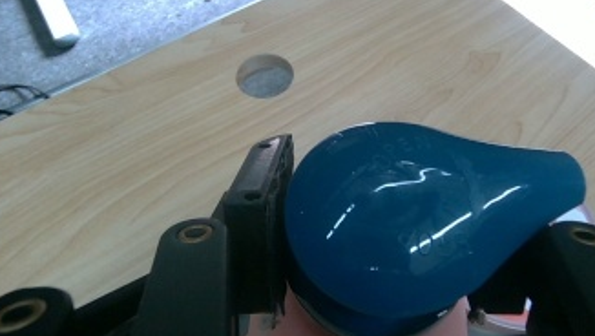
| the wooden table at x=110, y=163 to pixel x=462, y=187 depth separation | 24cm |
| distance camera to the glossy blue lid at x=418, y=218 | 7cm |
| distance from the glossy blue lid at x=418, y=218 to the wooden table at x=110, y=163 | 30cm |
